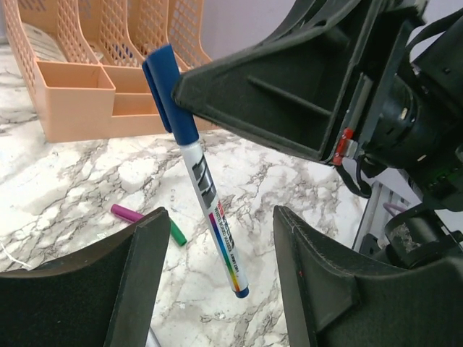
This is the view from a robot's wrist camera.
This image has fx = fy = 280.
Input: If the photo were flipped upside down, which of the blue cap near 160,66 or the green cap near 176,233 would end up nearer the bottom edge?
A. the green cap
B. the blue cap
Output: B
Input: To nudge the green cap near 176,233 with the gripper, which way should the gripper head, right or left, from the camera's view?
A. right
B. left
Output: B
